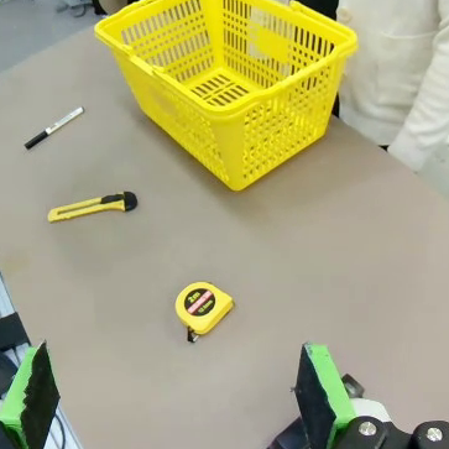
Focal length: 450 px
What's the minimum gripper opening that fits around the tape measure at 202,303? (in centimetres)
6.0 cm wide.
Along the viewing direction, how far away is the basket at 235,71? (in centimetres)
81.9 cm.
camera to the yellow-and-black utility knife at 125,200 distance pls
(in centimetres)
The yellow-and-black utility knife at 125,200 sits about 67.7 cm away.
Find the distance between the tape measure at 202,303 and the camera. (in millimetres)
534 mm.
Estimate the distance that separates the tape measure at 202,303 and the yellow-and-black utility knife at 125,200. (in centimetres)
It's about 21.9 cm.
